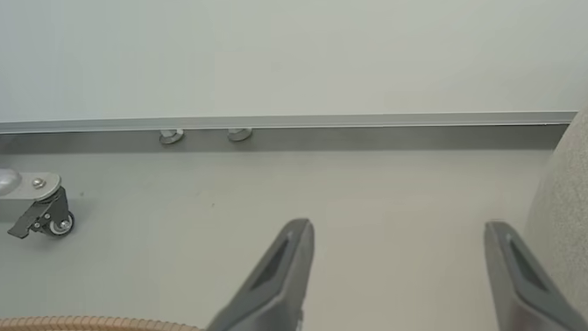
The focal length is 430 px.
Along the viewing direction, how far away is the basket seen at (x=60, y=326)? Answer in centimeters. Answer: 34.4 cm, roughly.
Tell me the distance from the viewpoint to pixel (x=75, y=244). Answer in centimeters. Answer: Close to 61.2 cm.
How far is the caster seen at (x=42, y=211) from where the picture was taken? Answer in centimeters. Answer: About 59.2 cm from the camera.
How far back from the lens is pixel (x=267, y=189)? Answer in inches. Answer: 23.9 in or so.
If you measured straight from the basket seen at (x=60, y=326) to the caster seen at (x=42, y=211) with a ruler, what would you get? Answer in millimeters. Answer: I get 289 mm.
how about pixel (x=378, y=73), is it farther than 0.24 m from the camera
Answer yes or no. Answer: yes
